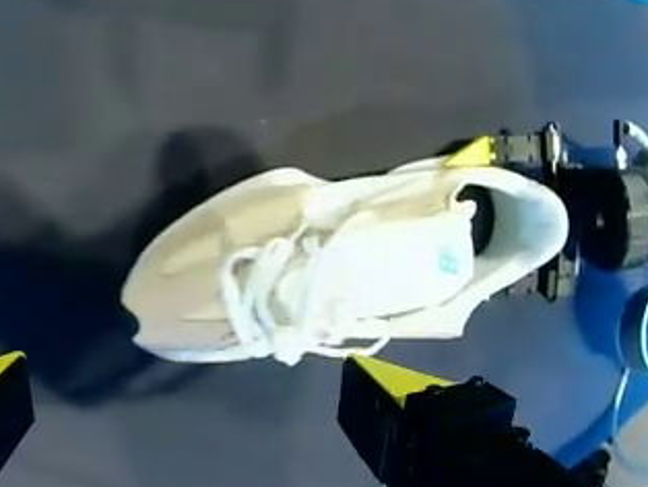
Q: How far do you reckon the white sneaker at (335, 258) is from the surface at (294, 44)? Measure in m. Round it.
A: 0.17
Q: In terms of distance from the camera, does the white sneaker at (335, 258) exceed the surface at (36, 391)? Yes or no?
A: No
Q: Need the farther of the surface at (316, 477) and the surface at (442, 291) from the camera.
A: surface at (316, 477)
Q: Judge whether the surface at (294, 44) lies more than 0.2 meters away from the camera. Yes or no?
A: Yes
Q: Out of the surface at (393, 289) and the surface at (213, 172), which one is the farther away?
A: surface at (213, 172)
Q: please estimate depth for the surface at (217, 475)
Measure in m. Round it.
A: 0.32
